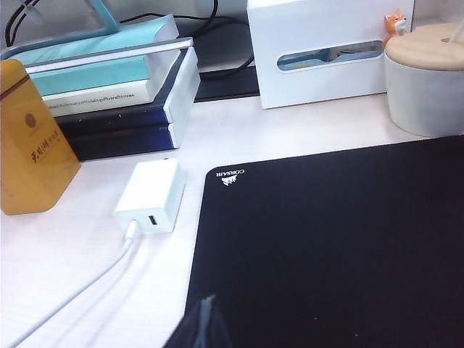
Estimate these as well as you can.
[request] Which direction of camera yaw, right or left, would take the charger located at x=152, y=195 farther from the middle of the image?
[reply] right
[request] If you ran np.fliplr on the photo, which side would the yellow tin located at x=40, y=163 appear on, right or left?
[reply] right
